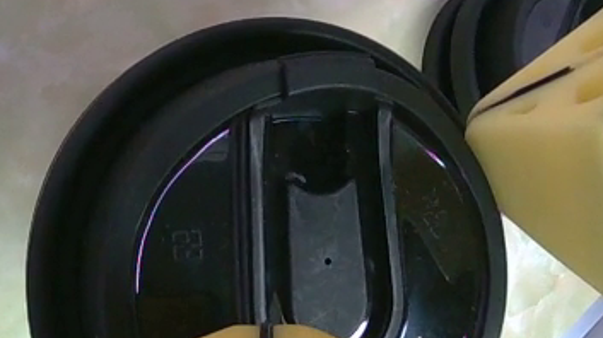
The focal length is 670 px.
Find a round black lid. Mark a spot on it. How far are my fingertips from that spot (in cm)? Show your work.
Where the fingertips would meet: at (267, 320), depth ≈ 9.5 cm
Round black lid: at (272, 171), depth ≈ 10.7 cm
Forward = object depth - fingertip depth = 10.7 - 9.5 = 1.2 cm
Right of the fingertips ≈ 0.1 cm
Down from the fingertips ≈ -2.0 cm
Straight-line distance = sqrt(forward^2 + right^2 + down^2) = sqrt(1.2^2 + 0.1^2 + (-2.0)^2) = 2.3 cm
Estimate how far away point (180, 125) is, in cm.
10.2
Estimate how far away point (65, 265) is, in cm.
10.7
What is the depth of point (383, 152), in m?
0.111
